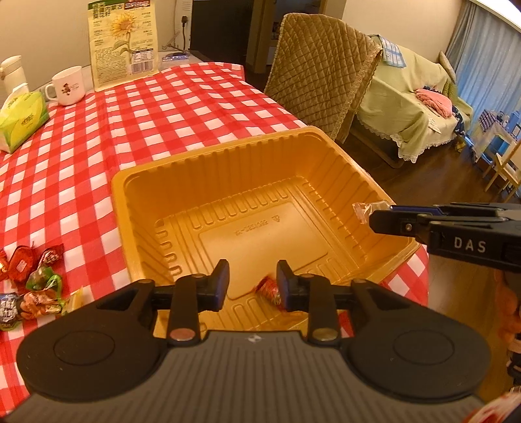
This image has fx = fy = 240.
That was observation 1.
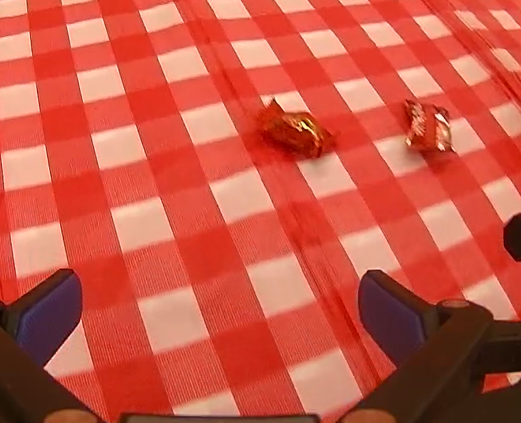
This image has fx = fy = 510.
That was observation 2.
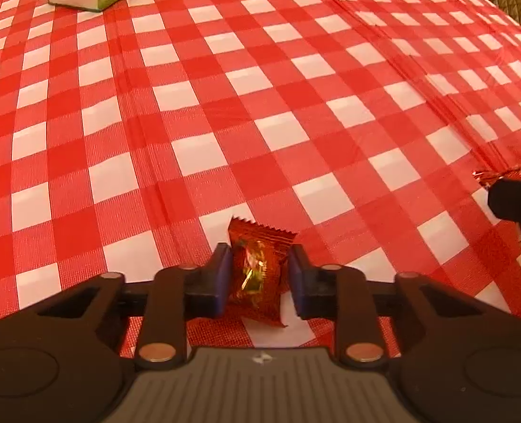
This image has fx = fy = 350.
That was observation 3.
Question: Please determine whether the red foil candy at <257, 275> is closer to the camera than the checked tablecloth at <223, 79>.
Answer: yes

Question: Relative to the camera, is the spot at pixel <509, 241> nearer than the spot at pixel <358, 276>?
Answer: no

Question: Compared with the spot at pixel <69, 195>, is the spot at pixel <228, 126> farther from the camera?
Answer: yes

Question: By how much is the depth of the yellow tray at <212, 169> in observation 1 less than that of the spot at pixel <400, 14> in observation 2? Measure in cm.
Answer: 13.1

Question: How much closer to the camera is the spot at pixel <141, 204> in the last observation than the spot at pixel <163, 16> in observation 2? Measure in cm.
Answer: 16.9

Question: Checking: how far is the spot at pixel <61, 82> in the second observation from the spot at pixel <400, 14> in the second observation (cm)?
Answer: 28.6

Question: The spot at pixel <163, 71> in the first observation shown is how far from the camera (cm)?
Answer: 57.5

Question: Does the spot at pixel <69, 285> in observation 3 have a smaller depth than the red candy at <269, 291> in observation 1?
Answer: yes

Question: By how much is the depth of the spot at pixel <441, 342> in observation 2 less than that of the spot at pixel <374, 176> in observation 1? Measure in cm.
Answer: 157.6

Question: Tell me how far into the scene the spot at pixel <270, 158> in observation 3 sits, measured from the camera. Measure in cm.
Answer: 21.4

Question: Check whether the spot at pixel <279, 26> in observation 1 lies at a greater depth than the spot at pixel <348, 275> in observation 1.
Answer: yes

